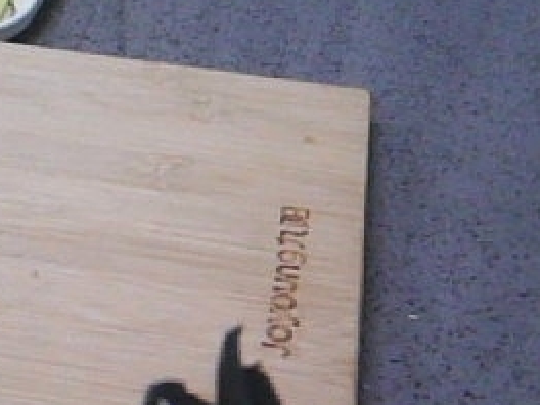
Now find how far point (x=164, y=27) is from point (x=68, y=403). In centimetres, please. Just the number.
Answer:
24.6
Now find how far point (x=440, y=248) is from point (x=50, y=3). In centimetres, please. Just the number.
Answer:
23.3
Now find how far point (x=164, y=60) is from point (x=424, y=215). In centimetres, please. Just the number.
Answer:
14.4
What's the camera's distance to point (x=424, y=215), in centimetres? Just the number.
Answer:
38.2
